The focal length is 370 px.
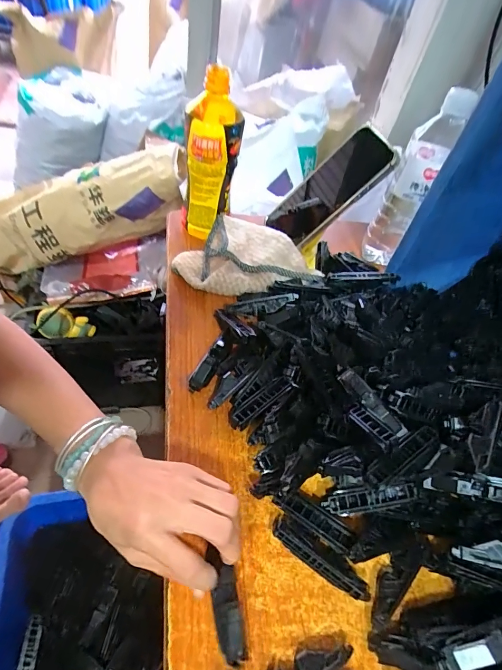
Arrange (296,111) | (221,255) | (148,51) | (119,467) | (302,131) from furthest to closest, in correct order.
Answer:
1. (148,51)
2. (296,111)
3. (302,131)
4. (221,255)
5. (119,467)

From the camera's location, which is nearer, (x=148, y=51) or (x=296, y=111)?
(x=296, y=111)

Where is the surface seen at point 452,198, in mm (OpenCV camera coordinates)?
(230, -155, 436)

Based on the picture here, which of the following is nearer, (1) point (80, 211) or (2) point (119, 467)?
(2) point (119, 467)

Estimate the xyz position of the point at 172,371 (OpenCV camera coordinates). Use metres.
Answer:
(-0.082, 0.039, 0.376)

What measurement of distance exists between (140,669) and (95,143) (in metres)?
1.257

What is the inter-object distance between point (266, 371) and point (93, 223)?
56.5cm

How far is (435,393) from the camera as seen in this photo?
0.339 meters

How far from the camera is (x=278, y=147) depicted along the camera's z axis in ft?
3.217

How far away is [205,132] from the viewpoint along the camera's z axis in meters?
0.429

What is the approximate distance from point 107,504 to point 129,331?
1.850 feet

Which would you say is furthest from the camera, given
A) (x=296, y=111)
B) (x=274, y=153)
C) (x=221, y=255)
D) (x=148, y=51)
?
(x=148, y=51)

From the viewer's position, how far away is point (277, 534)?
0.913 ft

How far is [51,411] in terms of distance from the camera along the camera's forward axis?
0.291m

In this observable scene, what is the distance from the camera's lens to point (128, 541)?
0.225m

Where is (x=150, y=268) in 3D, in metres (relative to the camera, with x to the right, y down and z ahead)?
(-0.223, -0.144, 0.804)

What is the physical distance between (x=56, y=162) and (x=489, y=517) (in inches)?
54.74

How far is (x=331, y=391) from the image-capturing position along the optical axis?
33.1cm

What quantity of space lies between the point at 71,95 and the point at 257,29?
4.684 ft

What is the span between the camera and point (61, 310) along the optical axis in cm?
72.4

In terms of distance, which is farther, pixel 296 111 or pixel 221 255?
pixel 296 111

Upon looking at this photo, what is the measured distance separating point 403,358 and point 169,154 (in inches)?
22.20

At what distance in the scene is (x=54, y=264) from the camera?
0.846 meters
